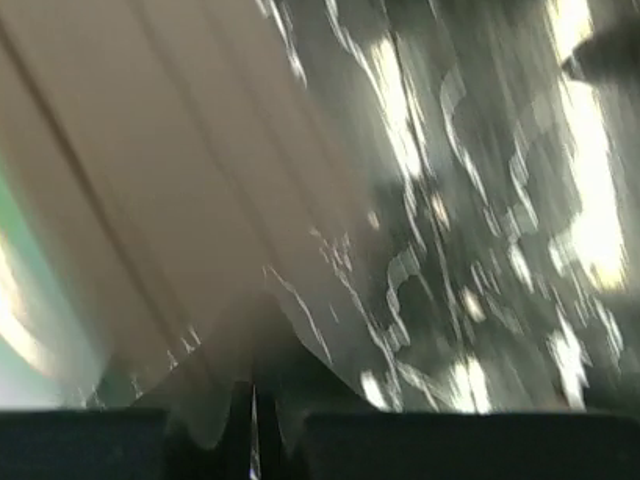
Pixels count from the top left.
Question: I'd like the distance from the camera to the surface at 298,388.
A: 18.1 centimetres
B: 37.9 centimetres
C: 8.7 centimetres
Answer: C: 8.7 centimetres

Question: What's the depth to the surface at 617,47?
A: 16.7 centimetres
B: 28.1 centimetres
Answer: A: 16.7 centimetres

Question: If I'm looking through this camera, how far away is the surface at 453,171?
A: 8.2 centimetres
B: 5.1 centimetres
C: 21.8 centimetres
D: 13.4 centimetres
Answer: C: 21.8 centimetres

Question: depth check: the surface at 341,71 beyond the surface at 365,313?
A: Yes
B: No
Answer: B: No

